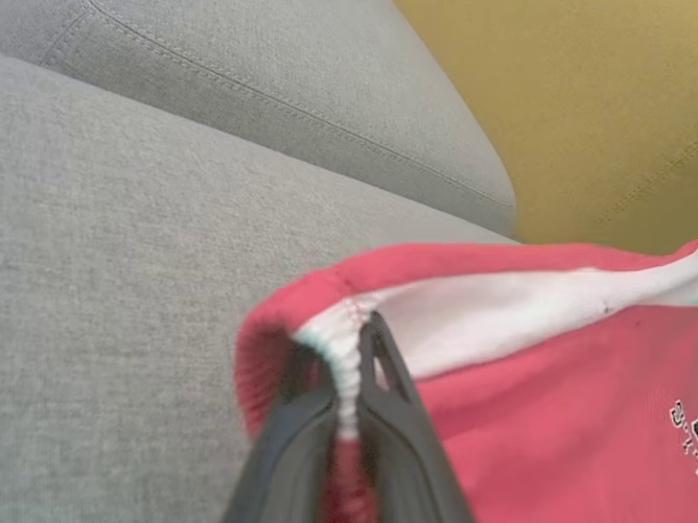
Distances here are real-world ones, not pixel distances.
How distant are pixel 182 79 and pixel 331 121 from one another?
13.5 cm

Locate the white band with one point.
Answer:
(510, 305)

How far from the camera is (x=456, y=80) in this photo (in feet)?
2.605

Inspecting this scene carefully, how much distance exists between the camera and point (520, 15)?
74.2cm

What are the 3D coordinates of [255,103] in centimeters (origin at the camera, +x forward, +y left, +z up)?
(40.6, 7.3, 12.4)

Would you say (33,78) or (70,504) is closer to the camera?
(70,504)

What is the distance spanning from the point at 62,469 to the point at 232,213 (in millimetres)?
121

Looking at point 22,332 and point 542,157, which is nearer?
point 22,332

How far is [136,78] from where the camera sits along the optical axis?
13.83 inches

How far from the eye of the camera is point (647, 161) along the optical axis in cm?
60.7

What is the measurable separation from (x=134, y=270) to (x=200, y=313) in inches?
0.90

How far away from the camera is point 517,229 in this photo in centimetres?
67.8

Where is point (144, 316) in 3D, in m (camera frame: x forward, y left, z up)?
(0.140, 0.057, -0.015)

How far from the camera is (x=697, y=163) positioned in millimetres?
604

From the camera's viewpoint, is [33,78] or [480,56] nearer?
[33,78]

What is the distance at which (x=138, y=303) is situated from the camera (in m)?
0.142

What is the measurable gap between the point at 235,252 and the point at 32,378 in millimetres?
87

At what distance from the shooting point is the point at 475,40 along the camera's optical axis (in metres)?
0.789
